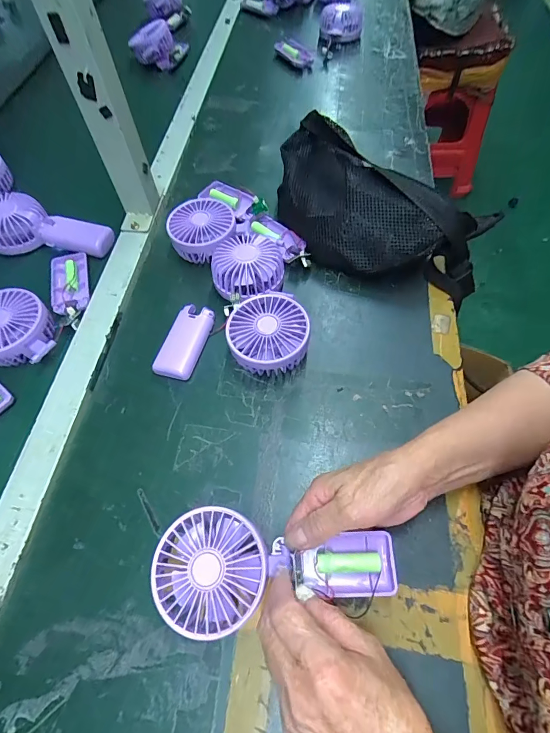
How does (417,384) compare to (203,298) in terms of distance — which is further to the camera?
(203,298)

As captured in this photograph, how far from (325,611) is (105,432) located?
264 millimetres

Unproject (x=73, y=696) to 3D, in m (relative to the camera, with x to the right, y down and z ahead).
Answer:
(-0.152, 0.249, 0.280)

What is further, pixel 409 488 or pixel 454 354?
pixel 454 354

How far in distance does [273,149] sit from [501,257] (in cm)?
136.1

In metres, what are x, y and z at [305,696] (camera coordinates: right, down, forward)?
(0.016, 0.180, 0.202)

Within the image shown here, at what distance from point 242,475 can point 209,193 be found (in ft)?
1.393

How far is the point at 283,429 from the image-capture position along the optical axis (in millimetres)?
375

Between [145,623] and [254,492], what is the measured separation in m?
0.133

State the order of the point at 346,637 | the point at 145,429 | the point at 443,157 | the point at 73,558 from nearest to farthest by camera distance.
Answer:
the point at 346,637 < the point at 73,558 < the point at 145,429 < the point at 443,157

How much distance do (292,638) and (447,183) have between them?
1.927 meters

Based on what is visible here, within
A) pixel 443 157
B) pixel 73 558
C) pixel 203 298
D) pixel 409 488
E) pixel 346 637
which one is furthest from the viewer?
pixel 443 157

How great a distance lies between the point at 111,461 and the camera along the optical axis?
36.7 centimetres

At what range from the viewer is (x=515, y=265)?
1554 mm

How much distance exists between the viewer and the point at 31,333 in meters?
0.413

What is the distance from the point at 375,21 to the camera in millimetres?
825

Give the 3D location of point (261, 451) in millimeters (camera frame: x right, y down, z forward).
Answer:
(-13, 83, 365)

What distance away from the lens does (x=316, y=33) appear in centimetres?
78.6

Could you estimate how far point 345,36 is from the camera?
0.786 metres

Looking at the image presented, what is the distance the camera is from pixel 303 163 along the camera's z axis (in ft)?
1.712

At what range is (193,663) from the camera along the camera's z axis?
0.287 m

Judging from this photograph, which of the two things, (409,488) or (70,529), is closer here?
(409,488)

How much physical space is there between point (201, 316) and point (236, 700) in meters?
0.347
